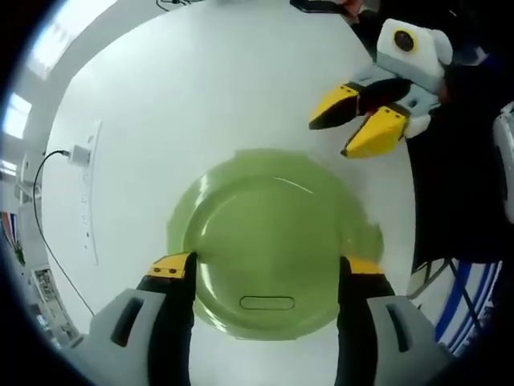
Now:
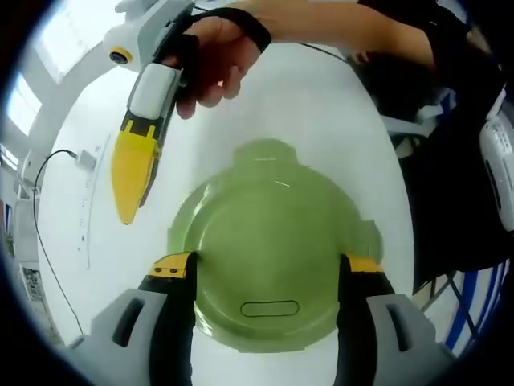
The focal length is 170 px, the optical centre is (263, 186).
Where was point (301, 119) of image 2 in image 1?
[306, 100]
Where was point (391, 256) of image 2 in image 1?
[390, 254]
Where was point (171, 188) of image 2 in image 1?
[168, 179]
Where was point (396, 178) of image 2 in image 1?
[403, 171]
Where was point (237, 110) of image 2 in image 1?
[235, 89]
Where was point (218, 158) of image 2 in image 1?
[214, 145]
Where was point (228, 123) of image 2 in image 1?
[225, 104]
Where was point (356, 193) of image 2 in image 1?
[360, 185]
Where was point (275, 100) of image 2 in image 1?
[278, 77]
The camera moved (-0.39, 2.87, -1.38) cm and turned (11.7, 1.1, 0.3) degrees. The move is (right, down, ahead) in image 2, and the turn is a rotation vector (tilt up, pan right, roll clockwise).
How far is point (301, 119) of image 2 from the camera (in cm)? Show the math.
Same point in image 1: (306, 100)
Lens distortion: too large to triangulate
Depth ~ 24.5 cm
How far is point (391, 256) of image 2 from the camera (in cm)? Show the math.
Same point in image 1: (390, 254)
Lens distortion: too large to triangulate
Depth ~ 17.7 cm
